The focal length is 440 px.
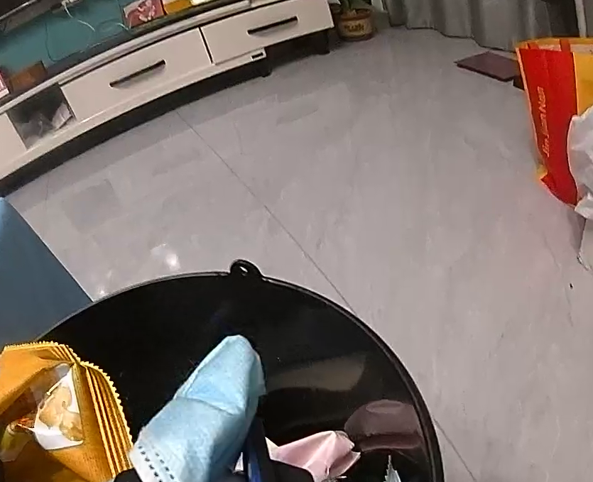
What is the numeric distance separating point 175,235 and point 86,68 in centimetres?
95.7

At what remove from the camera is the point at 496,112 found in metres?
1.24

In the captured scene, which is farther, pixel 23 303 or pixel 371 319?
pixel 371 319

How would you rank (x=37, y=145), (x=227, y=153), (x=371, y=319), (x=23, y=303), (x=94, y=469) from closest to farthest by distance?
(x=94, y=469) → (x=23, y=303) → (x=371, y=319) → (x=227, y=153) → (x=37, y=145)

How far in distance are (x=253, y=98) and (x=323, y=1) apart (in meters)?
0.63

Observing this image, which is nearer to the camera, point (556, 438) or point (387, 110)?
point (556, 438)

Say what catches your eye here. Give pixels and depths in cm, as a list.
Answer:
- bin (364, 345): 16.8 cm
- snack bag (52, 422): 11.8 cm
- mask (201, 429): 8.9 cm

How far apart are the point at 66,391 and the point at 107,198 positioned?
127.0 cm

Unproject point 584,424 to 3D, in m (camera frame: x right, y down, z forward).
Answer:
(0.428, 0.229, 0.487)

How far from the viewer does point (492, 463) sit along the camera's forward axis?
482 mm

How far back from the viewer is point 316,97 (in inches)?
60.14

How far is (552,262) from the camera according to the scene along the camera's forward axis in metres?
0.73

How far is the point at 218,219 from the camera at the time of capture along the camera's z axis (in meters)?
1.03

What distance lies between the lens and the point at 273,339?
209 mm

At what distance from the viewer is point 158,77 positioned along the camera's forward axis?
1631 mm

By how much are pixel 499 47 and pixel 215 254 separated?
168.5 centimetres

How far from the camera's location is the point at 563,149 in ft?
2.67

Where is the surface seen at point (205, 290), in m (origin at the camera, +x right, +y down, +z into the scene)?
(-0.045, 0.024, 0.211)
